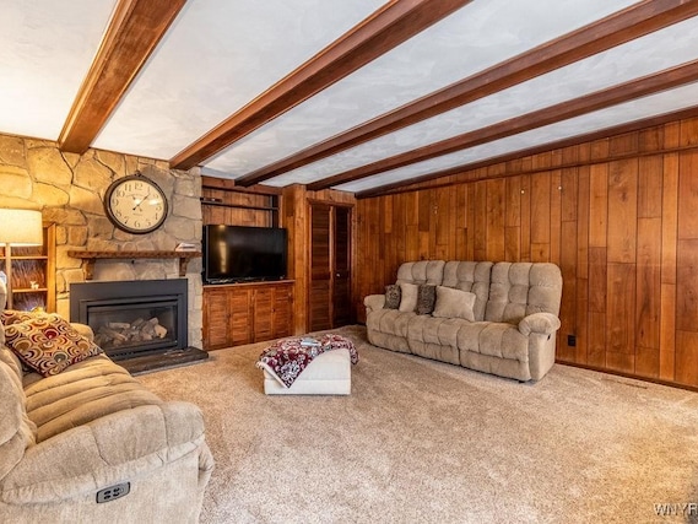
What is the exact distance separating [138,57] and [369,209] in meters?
4.44

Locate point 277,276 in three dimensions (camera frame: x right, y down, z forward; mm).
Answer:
(-1028, 211, 5357)

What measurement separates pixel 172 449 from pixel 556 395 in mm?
3033

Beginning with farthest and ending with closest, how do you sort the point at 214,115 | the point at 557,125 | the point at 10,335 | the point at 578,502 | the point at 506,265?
the point at 506,265, the point at 557,125, the point at 214,115, the point at 10,335, the point at 578,502

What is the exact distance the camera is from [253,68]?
2.25m

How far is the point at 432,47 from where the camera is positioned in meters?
2.10

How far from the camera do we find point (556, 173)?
4.18 metres

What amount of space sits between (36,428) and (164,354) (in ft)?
8.99

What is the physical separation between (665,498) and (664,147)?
3000 millimetres

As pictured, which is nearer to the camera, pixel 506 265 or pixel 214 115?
pixel 214 115

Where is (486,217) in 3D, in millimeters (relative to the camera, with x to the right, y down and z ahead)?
(1689, -546, 4747)

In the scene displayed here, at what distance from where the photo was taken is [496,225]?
466 centimetres

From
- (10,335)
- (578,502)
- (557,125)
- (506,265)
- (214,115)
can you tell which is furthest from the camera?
(506,265)

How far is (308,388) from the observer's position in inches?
122

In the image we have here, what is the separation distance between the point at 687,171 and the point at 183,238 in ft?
16.6

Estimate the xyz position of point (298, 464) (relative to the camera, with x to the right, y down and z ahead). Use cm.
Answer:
(-29, 114, 211)

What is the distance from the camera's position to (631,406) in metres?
2.99

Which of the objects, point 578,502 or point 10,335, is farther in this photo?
point 10,335

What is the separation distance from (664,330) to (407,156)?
2.93 metres

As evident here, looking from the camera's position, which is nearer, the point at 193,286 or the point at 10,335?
the point at 10,335

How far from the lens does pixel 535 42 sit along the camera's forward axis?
2117 mm

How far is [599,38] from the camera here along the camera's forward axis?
6.61 feet

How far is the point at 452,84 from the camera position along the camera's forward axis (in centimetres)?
258
